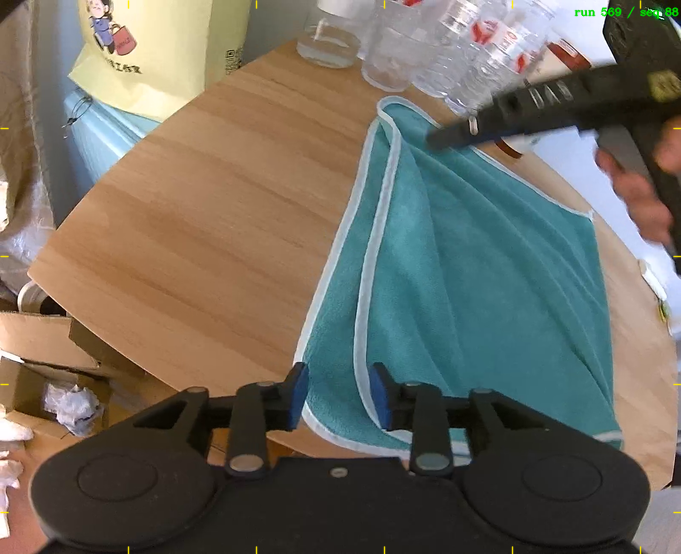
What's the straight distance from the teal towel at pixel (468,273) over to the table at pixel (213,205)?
180 mm

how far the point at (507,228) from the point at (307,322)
193 mm

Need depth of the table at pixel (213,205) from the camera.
181 mm

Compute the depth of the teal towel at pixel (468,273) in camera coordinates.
220 mm

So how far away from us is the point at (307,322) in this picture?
171 mm

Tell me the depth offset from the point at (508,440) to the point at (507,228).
188 mm

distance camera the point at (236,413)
77 mm

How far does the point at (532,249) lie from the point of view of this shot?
249 mm

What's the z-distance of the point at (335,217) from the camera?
204 mm

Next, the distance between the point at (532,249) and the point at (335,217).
181 mm

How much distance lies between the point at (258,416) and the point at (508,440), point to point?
62 mm

